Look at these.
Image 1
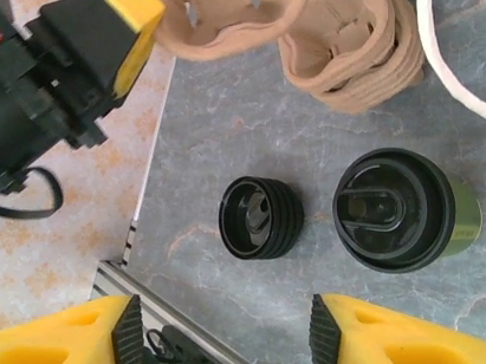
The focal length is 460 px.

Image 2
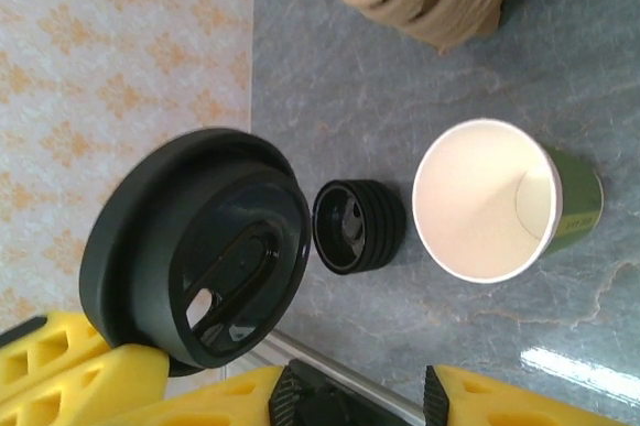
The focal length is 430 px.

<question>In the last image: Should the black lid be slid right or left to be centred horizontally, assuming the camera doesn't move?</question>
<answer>right</answer>
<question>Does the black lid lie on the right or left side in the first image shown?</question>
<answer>right</answer>
